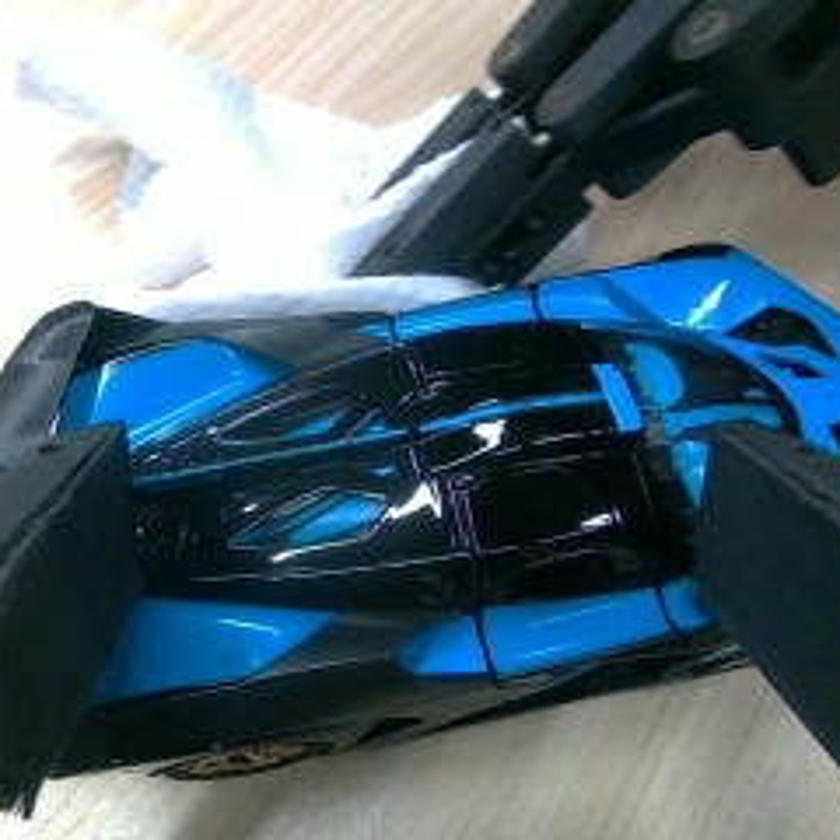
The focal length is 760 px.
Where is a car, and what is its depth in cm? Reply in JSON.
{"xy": [418, 474], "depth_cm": 10.0}
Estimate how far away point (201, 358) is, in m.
0.11
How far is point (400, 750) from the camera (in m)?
0.11
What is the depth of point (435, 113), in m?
0.16
